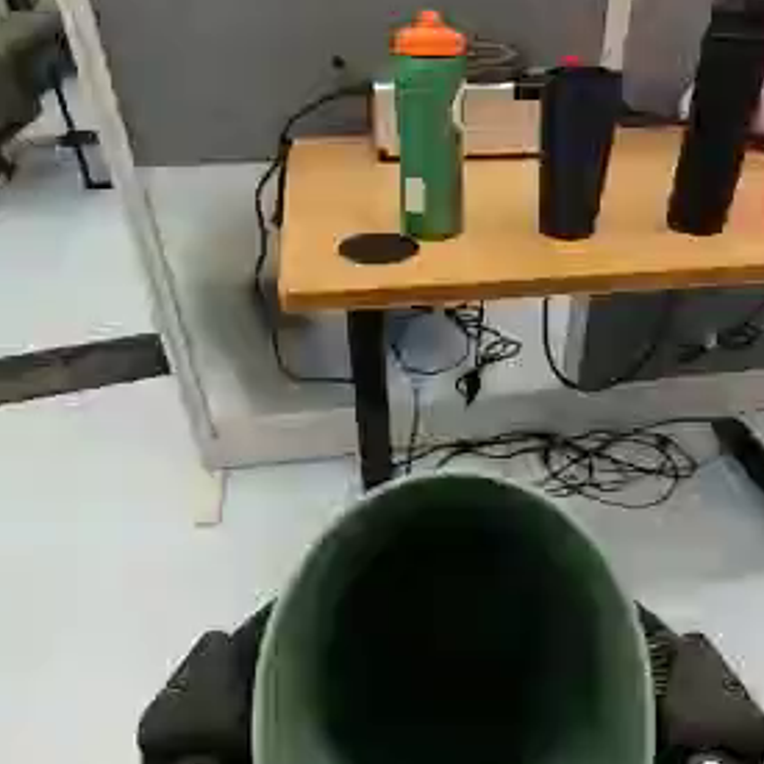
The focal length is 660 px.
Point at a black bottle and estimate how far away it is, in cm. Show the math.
Pixel: (745, 12)
Opposite edges: (695, 76), (761, 99)
Apparent size = sqrt((761 - 695)**2 + (99 - 76)**2) = 70 px
Real size ~ 7.6 cm
Distance from the camera = focal length * real size / apparent size = 660 * 7.6 / 70 = 71.7 cm
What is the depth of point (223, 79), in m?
1.10
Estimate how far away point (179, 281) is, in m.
1.31
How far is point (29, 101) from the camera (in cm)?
273.6
